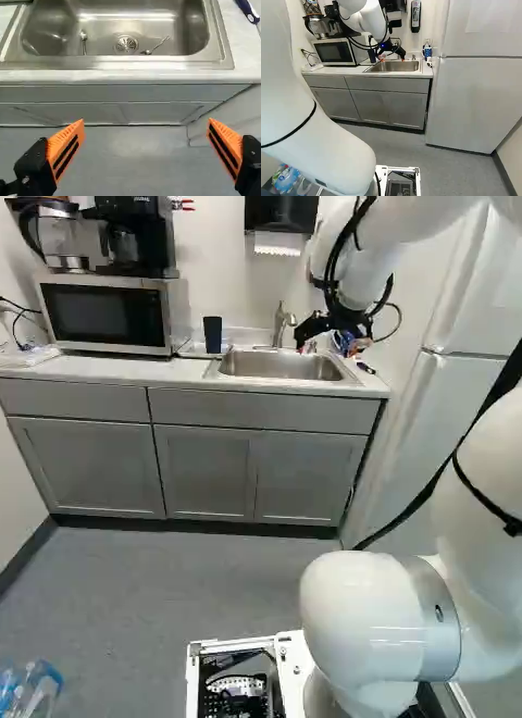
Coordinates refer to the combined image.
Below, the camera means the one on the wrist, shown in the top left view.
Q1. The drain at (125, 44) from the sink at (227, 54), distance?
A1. Best guess: 42.9 centimetres.

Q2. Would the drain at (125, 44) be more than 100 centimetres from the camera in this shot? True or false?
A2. False.

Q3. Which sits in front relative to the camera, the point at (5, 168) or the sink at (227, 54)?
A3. Pretty sure it's the sink at (227, 54).

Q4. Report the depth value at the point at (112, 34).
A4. Close to 69.7 centimetres.

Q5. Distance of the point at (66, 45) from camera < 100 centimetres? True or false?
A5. True.

